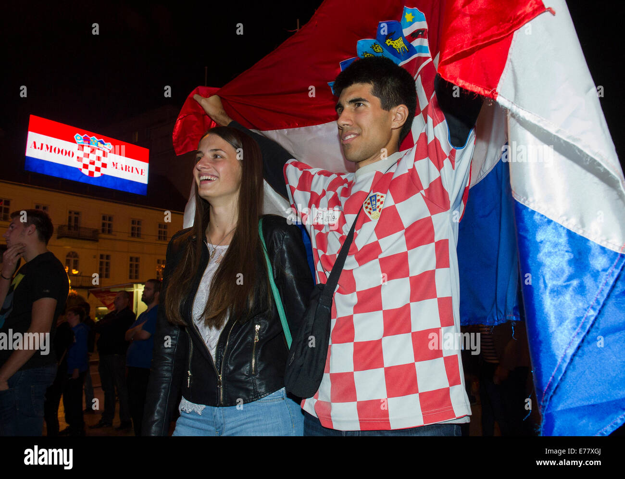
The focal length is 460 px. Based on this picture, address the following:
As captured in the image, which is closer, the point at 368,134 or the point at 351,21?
the point at 368,134

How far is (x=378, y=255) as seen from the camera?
1483mm

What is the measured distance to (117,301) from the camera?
20.5 feet

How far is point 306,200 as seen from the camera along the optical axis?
6.18 ft

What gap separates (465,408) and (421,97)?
41.9 inches

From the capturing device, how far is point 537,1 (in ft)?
3.66

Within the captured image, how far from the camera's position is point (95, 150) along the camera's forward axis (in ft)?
54.2

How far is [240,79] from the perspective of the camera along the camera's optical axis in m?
2.43

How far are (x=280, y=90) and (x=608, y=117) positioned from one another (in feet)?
5.45

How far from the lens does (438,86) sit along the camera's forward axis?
1.36m

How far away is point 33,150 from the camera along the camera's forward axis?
46.9ft

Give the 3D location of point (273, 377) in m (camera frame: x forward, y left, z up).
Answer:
(1.70, 0.14, -0.51)

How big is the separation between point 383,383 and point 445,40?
0.95m

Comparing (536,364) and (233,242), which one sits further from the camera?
(233,242)

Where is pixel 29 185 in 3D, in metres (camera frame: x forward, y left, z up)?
(22.33, 13.69, 2.59)

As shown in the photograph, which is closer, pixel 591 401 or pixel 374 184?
pixel 591 401

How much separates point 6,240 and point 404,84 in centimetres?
287

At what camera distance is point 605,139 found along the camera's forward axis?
112 cm

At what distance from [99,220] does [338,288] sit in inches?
1041

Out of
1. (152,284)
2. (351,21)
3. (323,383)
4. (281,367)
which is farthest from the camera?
(152,284)

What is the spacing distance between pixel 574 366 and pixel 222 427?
1.13m

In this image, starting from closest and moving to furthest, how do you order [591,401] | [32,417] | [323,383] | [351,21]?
[591,401]
[323,383]
[351,21]
[32,417]

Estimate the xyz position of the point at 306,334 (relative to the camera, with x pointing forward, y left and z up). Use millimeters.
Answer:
(1461, 17, -298)
